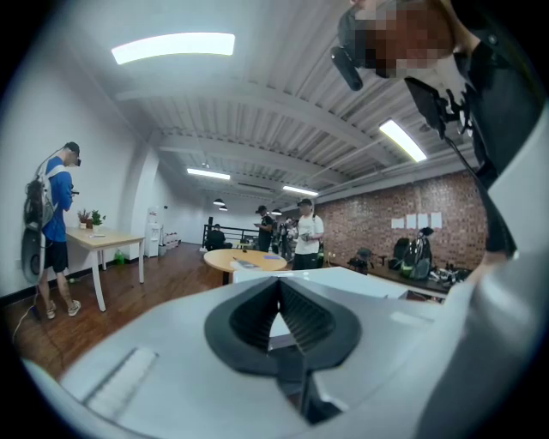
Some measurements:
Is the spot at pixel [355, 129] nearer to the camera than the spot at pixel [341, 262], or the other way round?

spot at pixel [355, 129]

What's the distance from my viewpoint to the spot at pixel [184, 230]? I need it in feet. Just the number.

14.8

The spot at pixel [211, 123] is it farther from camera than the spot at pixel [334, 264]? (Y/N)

N.

